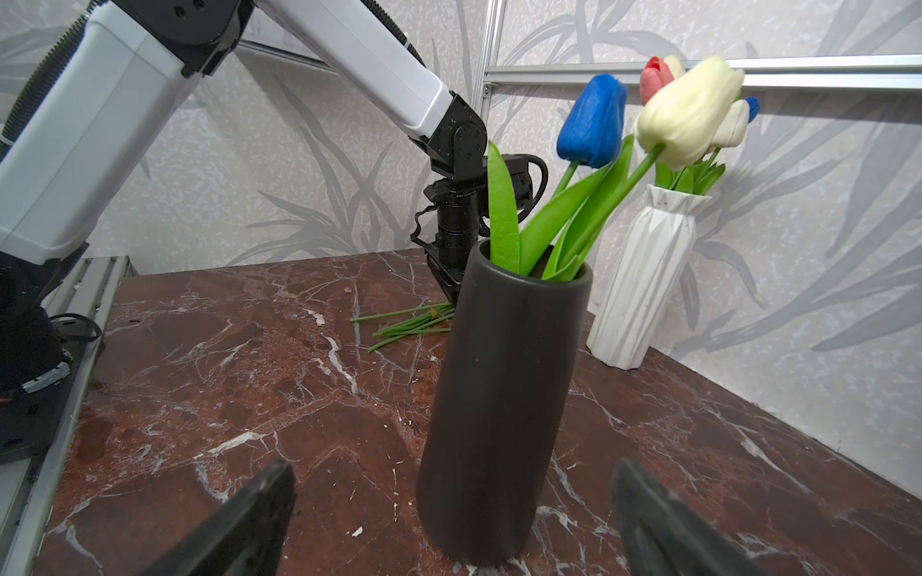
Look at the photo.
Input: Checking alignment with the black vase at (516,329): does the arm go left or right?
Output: right
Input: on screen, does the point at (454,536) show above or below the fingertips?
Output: below
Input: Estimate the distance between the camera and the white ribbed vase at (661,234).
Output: 16.2 inches
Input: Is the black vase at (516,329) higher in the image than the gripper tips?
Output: yes
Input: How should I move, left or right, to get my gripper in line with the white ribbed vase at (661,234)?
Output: right
